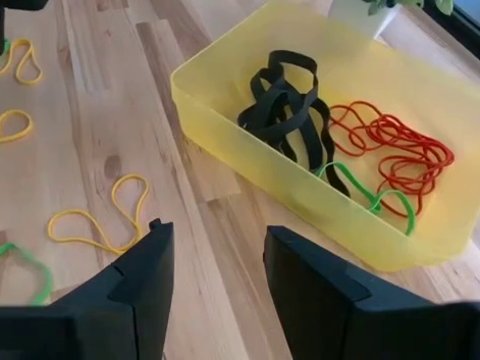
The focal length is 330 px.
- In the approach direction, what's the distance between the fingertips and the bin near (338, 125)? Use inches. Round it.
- Approximately 10 in
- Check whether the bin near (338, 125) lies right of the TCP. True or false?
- True
